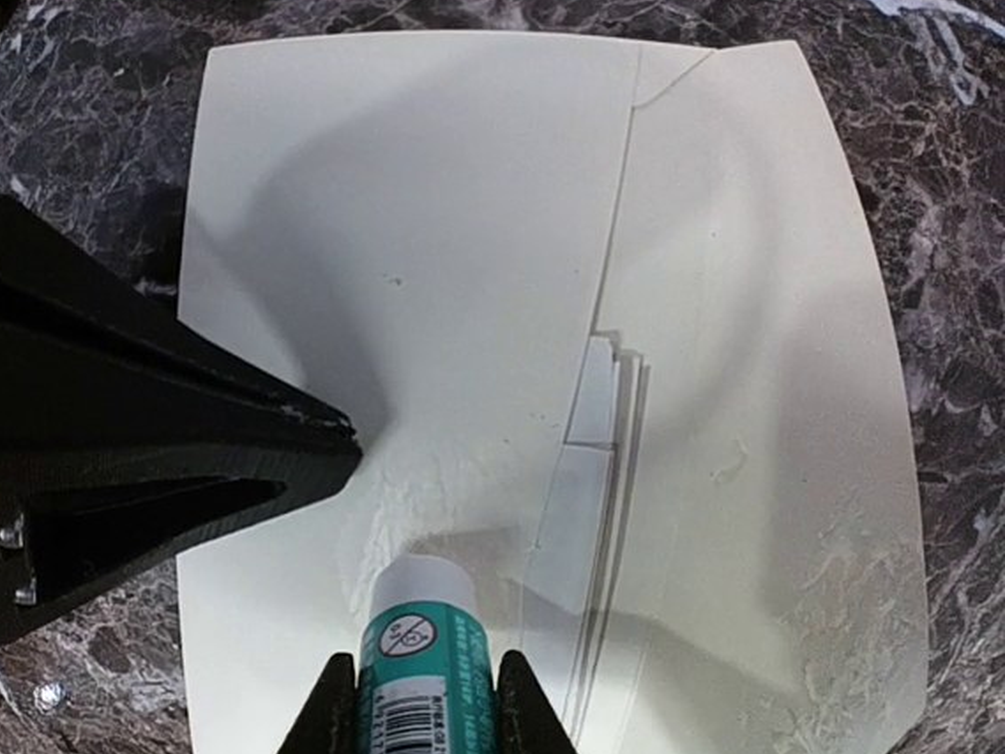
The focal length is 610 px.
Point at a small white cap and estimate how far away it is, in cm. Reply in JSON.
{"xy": [414, 576], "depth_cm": 9.7}
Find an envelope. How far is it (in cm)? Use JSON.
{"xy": [423, 218], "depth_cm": 11.4}
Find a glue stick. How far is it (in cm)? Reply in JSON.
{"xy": [426, 705], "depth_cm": 7.4}
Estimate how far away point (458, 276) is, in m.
0.113
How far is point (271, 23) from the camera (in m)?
0.118
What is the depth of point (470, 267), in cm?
11.2
